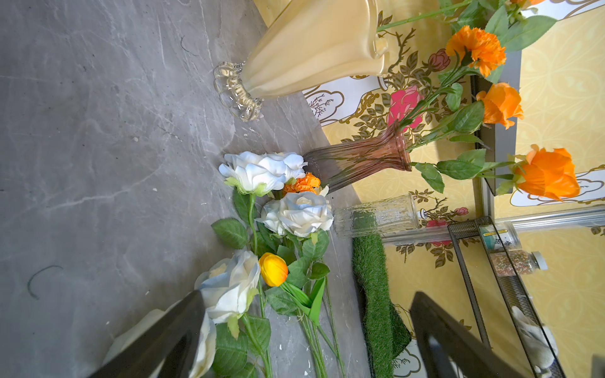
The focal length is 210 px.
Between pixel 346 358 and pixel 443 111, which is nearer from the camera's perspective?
pixel 346 358

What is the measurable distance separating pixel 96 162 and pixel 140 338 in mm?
183

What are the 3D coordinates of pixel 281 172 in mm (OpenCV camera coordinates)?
(-33, -15, 305)

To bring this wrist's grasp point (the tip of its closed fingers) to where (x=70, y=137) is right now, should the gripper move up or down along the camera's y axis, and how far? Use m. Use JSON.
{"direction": "up", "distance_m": 0.085}

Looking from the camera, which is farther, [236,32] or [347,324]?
[347,324]

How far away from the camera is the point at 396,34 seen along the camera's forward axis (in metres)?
0.49

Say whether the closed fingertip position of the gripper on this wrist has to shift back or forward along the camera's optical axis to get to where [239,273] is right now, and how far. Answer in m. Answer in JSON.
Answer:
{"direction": "forward", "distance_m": 0.116}

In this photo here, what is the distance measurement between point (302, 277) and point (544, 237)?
35.66 inches

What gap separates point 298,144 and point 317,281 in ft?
0.95

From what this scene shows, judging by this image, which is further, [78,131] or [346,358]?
[346,358]

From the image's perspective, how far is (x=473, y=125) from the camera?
39.7cm

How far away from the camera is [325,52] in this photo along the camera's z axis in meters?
0.24

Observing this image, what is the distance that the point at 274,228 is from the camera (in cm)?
29.3

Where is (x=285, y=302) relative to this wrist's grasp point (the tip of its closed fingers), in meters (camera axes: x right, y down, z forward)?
(-0.027, 0.112, 0.212)

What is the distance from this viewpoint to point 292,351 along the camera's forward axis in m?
0.33

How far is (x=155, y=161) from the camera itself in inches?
8.77

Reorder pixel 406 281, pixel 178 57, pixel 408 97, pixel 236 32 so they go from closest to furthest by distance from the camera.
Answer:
pixel 178 57
pixel 236 32
pixel 408 97
pixel 406 281

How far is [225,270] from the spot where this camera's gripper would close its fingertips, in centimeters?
14.8

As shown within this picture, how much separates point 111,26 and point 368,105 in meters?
0.56

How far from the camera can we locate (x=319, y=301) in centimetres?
32.2

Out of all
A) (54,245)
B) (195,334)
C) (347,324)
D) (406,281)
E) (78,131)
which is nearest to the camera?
(195,334)

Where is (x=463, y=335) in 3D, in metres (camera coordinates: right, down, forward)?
(0.051, 0.046, 0.067)

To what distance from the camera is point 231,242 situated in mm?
274

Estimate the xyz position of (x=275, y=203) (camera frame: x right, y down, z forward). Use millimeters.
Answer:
(-42, 27, 306)

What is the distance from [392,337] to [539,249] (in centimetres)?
55.4

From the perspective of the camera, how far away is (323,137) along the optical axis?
0.65 metres

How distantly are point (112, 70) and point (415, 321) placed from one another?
12.19 inches
